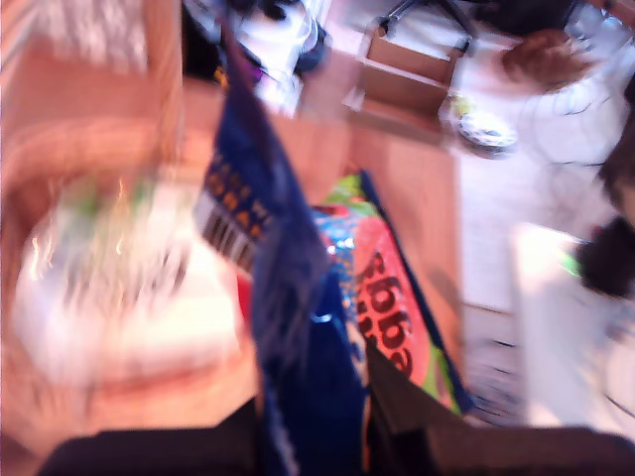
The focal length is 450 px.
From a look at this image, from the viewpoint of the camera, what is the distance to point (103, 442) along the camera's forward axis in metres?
0.056

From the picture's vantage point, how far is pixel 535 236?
1.569 feet

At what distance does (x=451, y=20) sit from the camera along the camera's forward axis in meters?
1.913

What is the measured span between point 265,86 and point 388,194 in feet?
1.985

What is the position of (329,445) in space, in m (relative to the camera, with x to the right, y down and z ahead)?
(0.001, 0.034, 0.076)

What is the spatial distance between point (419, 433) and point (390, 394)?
31mm

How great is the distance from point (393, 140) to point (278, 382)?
485 millimetres

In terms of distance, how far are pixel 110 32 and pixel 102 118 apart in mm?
100

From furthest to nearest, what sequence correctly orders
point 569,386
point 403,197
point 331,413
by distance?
point 403,197
point 569,386
point 331,413

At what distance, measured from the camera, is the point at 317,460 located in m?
0.077

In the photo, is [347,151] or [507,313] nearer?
[507,313]

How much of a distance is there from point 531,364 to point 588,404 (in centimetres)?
5.3

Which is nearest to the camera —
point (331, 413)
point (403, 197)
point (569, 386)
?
point (331, 413)

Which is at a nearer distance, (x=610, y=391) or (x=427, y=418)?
(x=427, y=418)

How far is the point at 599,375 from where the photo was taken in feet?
1.290

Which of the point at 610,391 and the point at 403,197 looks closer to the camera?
the point at 610,391

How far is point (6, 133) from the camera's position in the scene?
0.437 metres

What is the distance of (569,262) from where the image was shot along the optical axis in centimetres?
46.3

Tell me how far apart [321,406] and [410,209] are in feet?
1.344

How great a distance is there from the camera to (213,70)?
1.981 ft

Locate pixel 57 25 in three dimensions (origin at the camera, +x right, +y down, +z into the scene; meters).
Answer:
(-0.292, -0.238, 0.490)

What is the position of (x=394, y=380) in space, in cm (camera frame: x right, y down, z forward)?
(1.5, 2.9, 9.7)

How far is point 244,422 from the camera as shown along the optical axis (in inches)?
3.16
